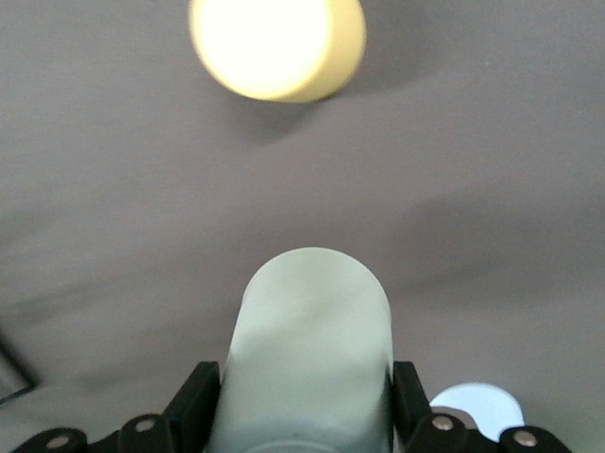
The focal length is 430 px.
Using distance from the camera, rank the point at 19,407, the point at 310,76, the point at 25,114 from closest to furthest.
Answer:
the point at 310,76 → the point at 25,114 → the point at 19,407

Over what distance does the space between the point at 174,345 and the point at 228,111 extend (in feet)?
0.640

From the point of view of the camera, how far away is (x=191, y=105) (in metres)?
0.276

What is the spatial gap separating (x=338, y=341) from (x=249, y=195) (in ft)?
0.560

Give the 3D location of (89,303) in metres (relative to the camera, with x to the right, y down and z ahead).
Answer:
(-0.169, 0.061, 0.349)

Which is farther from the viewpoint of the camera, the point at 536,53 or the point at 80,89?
the point at 80,89

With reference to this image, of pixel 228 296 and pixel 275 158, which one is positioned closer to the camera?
pixel 275 158

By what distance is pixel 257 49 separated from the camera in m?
0.175

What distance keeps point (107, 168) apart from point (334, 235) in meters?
0.162

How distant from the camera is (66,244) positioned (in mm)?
331

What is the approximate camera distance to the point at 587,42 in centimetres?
22.8

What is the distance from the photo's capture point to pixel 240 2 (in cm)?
17.0

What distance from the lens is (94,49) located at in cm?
27.3

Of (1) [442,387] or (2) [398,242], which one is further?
(1) [442,387]

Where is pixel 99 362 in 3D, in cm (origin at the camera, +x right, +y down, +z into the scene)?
(-17.2, 11.6, 37.2)

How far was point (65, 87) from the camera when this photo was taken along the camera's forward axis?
28.5 cm

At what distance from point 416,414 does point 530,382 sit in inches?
9.95

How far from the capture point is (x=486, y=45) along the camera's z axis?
0.776ft

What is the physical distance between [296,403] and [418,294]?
20.1 cm

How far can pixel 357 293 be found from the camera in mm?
166

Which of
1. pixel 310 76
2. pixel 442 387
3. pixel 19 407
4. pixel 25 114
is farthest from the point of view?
pixel 19 407

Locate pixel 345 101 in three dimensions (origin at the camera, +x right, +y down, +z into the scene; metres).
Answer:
(0.027, -0.075, 0.260)

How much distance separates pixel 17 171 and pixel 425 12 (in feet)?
0.956
